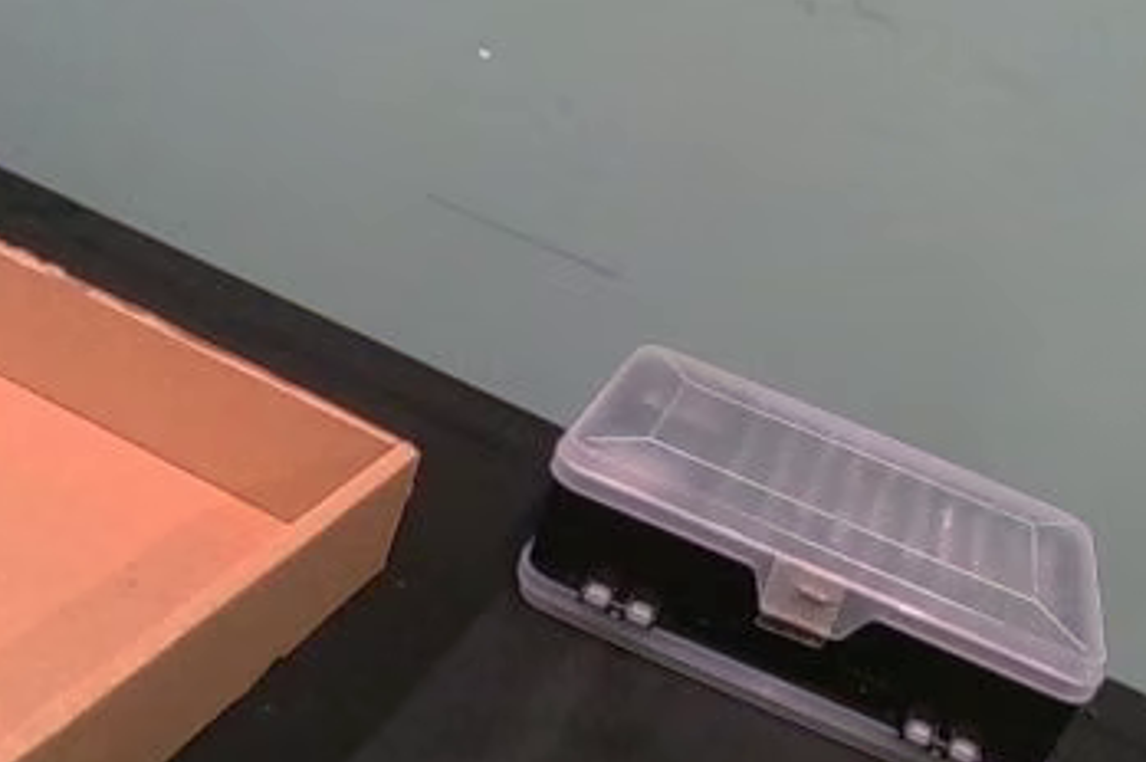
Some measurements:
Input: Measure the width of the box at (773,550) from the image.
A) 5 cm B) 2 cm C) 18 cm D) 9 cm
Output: D
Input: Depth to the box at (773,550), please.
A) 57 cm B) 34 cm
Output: B
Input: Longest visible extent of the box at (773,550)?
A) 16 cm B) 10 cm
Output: A
